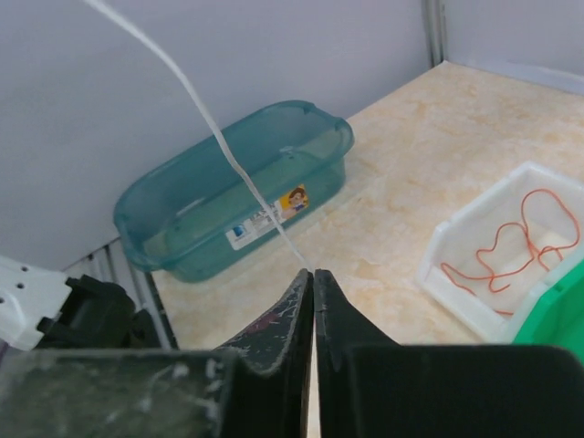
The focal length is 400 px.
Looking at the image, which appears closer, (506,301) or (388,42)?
(506,301)

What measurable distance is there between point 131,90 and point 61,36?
0.352 feet

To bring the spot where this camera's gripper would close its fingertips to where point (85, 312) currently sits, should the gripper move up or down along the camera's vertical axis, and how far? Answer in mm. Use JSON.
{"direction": "down", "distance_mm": 68}

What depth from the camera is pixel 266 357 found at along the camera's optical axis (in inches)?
2.79

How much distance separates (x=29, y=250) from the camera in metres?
0.668

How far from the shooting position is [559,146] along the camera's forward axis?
0.526 meters

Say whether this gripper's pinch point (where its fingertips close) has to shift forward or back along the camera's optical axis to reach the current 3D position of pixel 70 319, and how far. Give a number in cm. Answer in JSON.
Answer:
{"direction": "forward", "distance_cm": 23.9}

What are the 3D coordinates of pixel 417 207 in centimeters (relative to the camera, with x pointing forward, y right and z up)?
(53.6, 17.5, 1.6)

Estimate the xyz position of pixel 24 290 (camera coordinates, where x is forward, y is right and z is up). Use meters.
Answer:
(0.366, -0.235, -0.063)

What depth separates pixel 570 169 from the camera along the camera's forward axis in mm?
489

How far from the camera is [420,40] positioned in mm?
821

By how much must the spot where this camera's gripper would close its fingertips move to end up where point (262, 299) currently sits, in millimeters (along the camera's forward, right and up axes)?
(365, -46, -83)

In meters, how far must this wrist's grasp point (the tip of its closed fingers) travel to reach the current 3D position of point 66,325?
0.328

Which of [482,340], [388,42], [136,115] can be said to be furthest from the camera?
[388,42]

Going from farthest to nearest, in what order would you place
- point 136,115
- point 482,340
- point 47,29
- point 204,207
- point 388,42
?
1. point 388,42
2. point 204,207
3. point 136,115
4. point 47,29
5. point 482,340

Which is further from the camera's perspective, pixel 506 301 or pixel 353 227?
pixel 353 227

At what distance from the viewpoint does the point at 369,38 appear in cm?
76.5

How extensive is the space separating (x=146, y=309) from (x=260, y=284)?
168mm

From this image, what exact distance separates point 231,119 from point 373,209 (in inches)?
12.56

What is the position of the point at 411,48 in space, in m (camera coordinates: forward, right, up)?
(0.822, 0.257, 0.363)

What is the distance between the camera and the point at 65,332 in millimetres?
372

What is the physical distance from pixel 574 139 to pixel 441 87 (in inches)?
11.11

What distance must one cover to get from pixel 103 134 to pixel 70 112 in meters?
0.052

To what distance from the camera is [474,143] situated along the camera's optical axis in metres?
0.590

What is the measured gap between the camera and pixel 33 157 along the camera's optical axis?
1.996 feet

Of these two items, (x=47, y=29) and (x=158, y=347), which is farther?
(x=47, y=29)

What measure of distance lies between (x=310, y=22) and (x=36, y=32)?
1.348 ft
